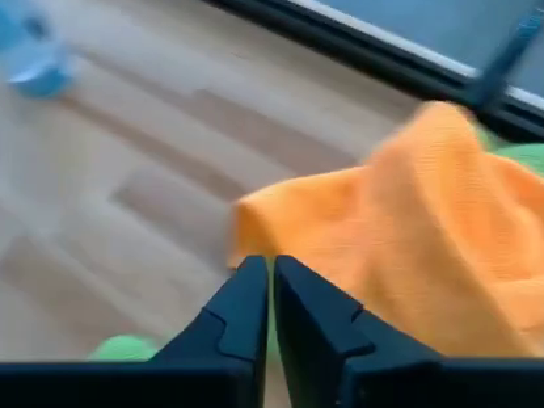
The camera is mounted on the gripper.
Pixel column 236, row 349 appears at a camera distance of 6 cm.
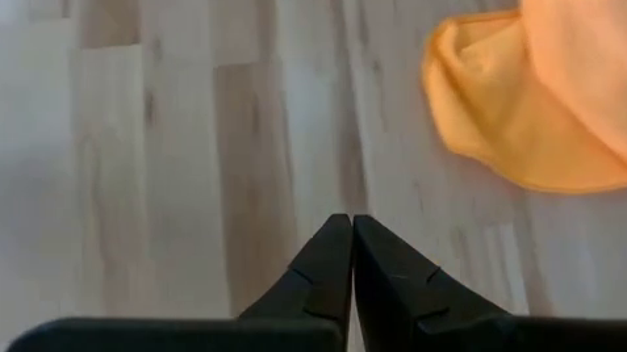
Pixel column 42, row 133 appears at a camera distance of 26 cm.
